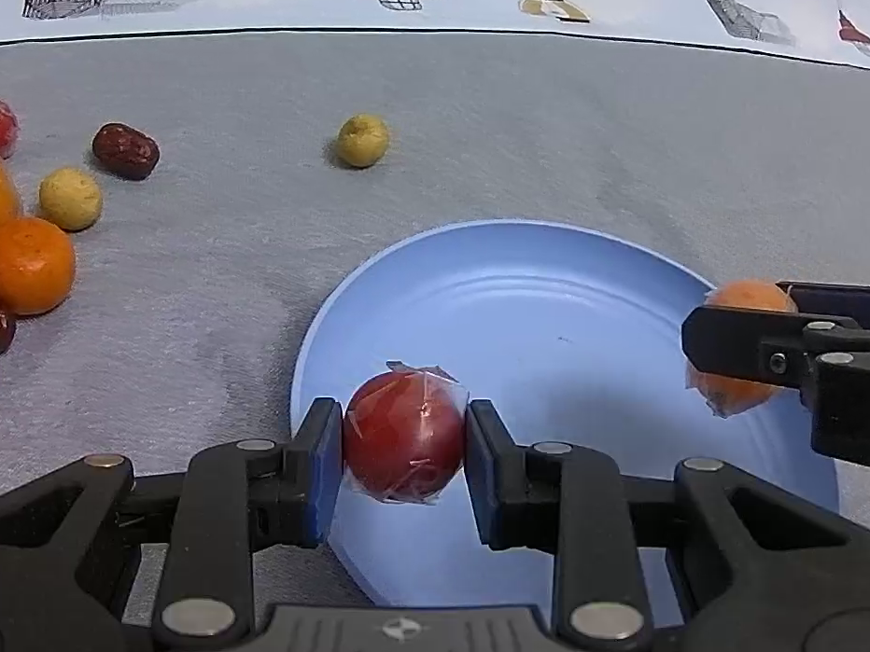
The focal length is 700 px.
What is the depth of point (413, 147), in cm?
36.6
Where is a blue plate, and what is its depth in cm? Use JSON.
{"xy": [559, 325], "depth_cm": 27.7}
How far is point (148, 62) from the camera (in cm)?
38.2
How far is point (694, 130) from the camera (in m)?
0.446
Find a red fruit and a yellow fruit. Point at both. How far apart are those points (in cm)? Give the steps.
Red fruit: at (404, 422), depth ≈ 13.6 cm
Yellow fruit: at (66, 194), depth ≈ 26.3 cm
Gap in the image plane ≈ 15.2 cm
Depth gap = 26.3 - 13.6 = 12.7 cm
Straight-line distance = √(gap in the image plane² + depth gap²) = √(15.2² + 12.7²) = 19.8 cm
